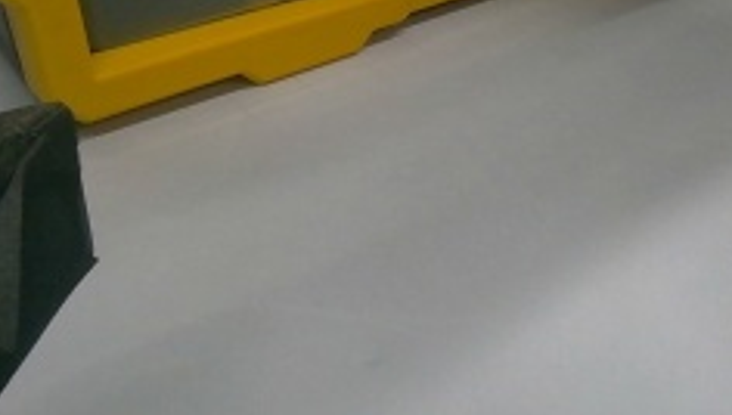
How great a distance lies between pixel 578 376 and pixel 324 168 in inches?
4.14

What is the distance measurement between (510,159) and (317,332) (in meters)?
0.101

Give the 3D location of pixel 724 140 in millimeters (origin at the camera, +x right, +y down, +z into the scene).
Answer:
(138, -26, 254)

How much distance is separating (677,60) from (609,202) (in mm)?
123

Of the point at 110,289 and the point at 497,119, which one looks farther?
the point at 497,119

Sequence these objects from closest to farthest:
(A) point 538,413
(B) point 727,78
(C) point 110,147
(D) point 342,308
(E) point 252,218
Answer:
1. (A) point 538,413
2. (D) point 342,308
3. (E) point 252,218
4. (C) point 110,147
5. (B) point 727,78

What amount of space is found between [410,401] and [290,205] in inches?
3.02

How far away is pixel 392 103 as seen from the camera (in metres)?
0.261

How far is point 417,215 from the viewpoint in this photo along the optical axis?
21.2cm

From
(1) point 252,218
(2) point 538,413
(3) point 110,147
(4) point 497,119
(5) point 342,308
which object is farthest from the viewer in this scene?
(4) point 497,119

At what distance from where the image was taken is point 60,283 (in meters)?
0.085

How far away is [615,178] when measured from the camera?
233 millimetres

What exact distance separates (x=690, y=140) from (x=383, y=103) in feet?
0.389

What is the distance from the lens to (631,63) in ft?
0.976

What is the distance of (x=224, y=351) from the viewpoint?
17.0cm

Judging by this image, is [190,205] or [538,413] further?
[190,205]

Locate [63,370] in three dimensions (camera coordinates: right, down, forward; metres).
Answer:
(-0.072, 0.038, 0.164)

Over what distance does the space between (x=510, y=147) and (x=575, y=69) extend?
73 mm

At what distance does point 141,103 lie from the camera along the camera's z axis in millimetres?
234

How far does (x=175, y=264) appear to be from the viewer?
19.1 centimetres

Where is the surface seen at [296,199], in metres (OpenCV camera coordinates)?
(-0.022, -0.003, 0.214)

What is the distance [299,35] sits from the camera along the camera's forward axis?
26.1cm

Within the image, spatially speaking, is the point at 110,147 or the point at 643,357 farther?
the point at 110,147
